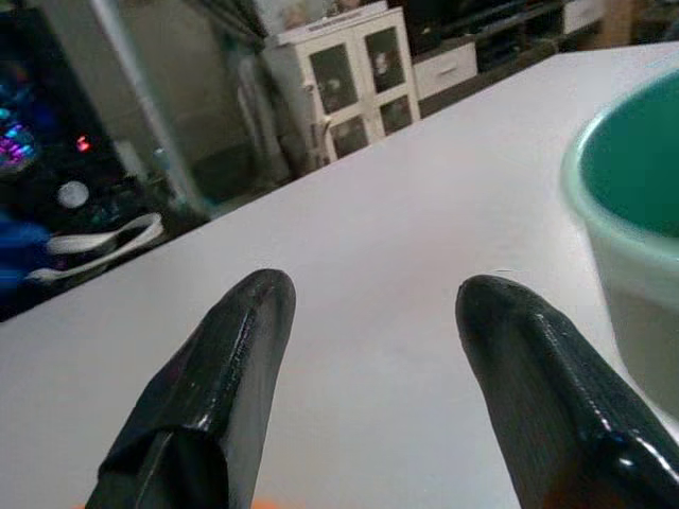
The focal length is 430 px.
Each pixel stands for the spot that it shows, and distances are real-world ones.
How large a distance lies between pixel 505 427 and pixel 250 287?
0.057m

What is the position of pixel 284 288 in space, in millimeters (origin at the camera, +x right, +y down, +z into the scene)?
(-14, 8, 99)

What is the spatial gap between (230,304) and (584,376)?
59 mm

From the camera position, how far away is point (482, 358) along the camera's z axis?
94mm

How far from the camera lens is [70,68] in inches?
36.20

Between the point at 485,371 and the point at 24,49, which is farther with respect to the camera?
the point at 24,49

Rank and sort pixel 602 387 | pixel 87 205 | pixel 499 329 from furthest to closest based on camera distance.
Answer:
pixel 87 205
pixel 499 329
pixel 602 387

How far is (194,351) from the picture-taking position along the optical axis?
68 millimetres

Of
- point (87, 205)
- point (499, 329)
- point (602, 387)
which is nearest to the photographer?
point (602, 387)

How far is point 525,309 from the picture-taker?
7.7 cm

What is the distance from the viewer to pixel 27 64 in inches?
35.17

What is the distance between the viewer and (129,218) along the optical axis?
0.786 metres

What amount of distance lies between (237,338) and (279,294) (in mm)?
25

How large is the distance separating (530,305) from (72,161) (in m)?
1.029

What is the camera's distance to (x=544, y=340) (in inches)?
2.76

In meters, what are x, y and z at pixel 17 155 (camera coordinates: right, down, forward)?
(-0.732, -0.221, 0.945)

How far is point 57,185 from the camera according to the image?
2.728 ft

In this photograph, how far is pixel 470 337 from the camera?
100 mm

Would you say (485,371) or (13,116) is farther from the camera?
(13,116)

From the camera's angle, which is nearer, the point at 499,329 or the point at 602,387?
the point at 602,387

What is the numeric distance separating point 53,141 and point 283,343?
44.15 inches

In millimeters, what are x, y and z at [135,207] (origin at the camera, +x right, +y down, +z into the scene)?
(-396, -88, 802)
